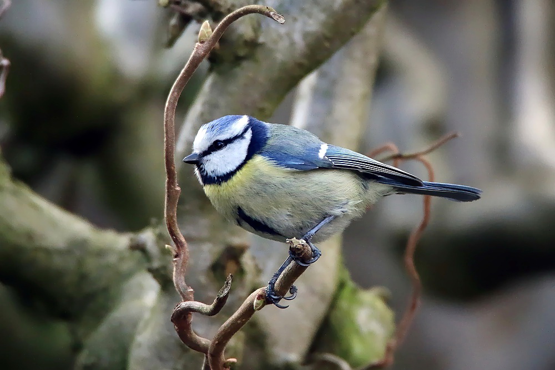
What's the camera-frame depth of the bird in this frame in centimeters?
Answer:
The depth at the bird is 31.0 cm.
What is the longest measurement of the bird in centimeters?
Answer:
Tip to tip, the bird measures about 11.4 cm.
